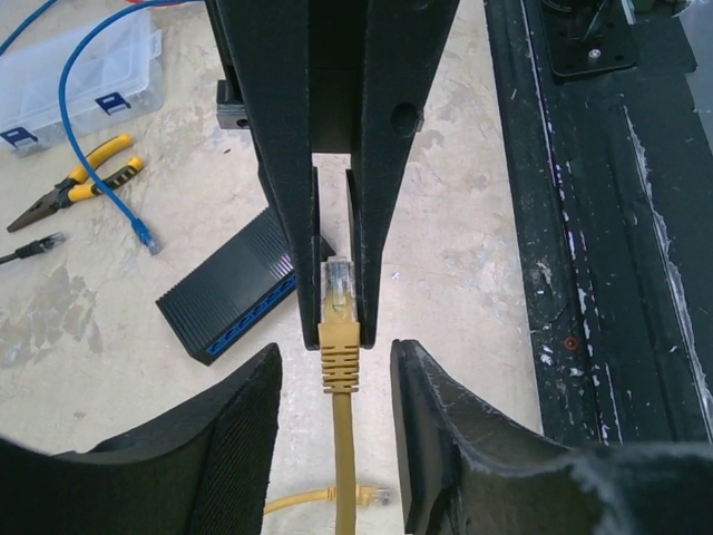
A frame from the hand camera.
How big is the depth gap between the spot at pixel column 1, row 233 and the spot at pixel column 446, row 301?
15.9 cm.

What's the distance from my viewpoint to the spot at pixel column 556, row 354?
33.0 cm.

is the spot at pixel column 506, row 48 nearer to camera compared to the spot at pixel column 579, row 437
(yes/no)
No.

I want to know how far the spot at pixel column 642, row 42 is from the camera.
41.1 cm.

